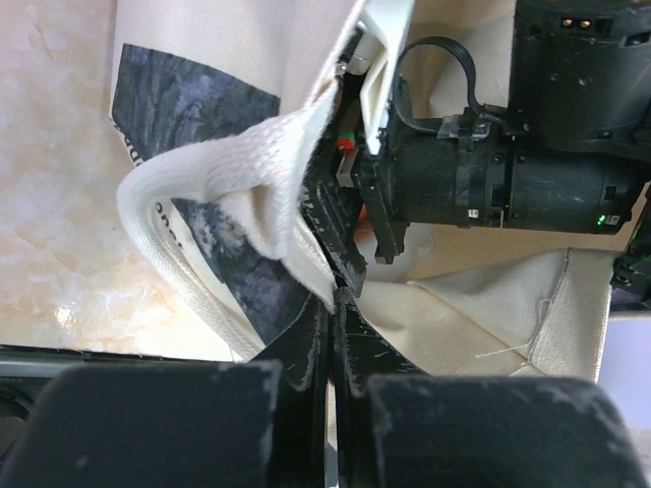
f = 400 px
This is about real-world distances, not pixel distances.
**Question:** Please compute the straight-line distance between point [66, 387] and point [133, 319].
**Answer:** 288mm

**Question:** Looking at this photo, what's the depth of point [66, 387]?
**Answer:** 33mm

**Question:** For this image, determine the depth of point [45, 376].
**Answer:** 261mm

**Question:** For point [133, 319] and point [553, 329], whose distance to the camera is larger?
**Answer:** Point [133, 319]

